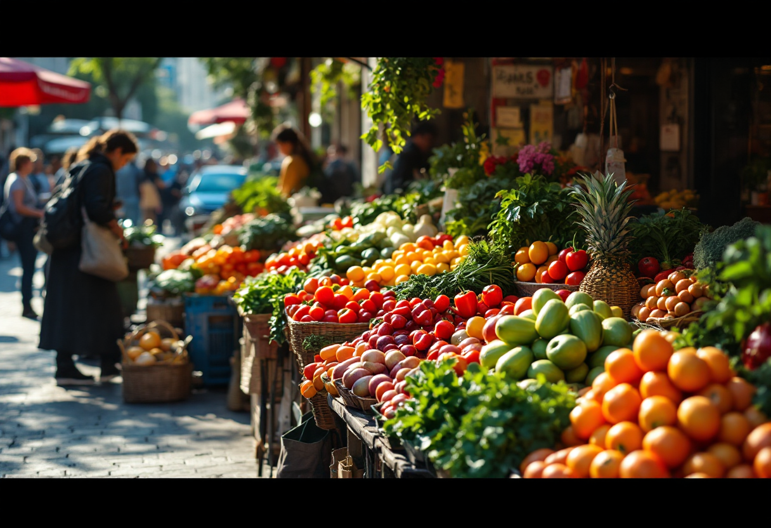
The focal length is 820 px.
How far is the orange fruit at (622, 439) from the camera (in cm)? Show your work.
Opposite edges: (605, 437), (643, 437)
Physical size ≈ 11.5 cm
Size in pixels = 643 - 605 = 38 px
Depth = focal length · physical size / size in pixels = 820 · 11.5 / 38 = 248.2 cm
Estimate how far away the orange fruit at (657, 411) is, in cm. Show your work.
Opposite edges: (638, 414), (676, 414)
Physical size ≈ 11.5 cm
Size in pixels = 676 - 638 = 38 px
Depth = focal length · physical size / size in pixels = 820 · 11.5 / 38 = 248.2 cm
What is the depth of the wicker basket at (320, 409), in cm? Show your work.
Opposite edges: (317, 391), (327, 429)
Physical size ≈ 20.9 cm
Size in pixels = √((327 - 317)² + (429 - 391)²) = 39 px
Depth = focal length · physical size / size in pixels = 820 · 20.9 / 39 = 439.4 cm
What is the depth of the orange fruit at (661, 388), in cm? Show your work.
Opposite edges: (638, 386), (682, 395)
Physical size ≈ 13.8 cm
Size in pixels = √((682 - 638)² + (395 - 386)²) = 45 px
Depth = focal length · physical size / size in pixels = 820 · 13.8 / 45 = 251.5 cm
